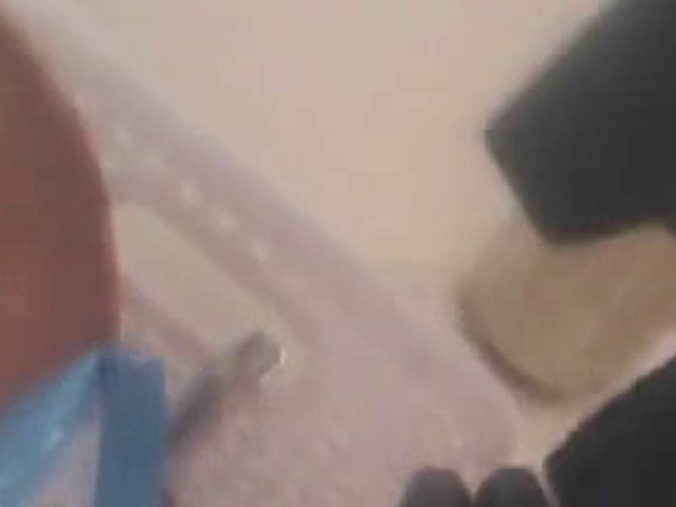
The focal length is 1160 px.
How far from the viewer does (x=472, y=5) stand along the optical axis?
0.599m

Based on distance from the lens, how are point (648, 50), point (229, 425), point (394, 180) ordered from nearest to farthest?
point (648, 50) → point (229, 425) → point (394, 180)

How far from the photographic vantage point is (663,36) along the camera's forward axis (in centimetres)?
16.9

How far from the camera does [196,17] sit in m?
0.479

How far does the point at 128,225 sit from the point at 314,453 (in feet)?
0.318

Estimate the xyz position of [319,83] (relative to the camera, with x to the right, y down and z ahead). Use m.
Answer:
(-0.007, -0.070, 0.486)

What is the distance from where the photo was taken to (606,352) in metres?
0.381

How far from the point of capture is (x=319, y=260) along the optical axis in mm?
404

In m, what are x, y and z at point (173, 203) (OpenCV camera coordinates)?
(-0.055, -0.017, 0.399)

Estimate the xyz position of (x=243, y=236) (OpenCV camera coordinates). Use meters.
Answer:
(-0.032, -0.006, 0.401)

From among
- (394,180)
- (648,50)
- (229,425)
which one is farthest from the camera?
(394,180)

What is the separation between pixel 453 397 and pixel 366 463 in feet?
0.143

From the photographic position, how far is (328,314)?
1.269 feet

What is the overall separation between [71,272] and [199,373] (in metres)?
0.110

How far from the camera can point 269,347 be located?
369 millimetres

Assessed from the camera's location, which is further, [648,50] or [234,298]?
[234,298]

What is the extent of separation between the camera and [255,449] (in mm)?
341

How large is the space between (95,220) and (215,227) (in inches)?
6.08

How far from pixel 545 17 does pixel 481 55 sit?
8.7cm

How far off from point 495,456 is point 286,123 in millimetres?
159

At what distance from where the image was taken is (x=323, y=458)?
35.0 cm

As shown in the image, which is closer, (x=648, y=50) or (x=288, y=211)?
(x=648, y=50)
